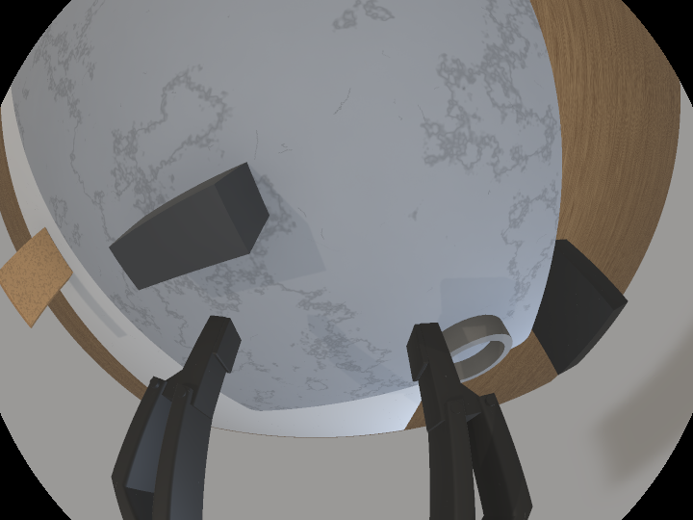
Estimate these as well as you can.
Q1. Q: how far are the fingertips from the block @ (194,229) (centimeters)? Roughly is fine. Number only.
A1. 7

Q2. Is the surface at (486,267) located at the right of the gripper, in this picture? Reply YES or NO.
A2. YES

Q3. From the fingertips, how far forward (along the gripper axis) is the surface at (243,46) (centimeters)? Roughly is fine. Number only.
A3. 5

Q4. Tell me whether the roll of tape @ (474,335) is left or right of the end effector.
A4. right

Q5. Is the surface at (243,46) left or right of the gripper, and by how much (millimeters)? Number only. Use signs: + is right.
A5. -37

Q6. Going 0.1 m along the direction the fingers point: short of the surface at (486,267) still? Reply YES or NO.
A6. NO

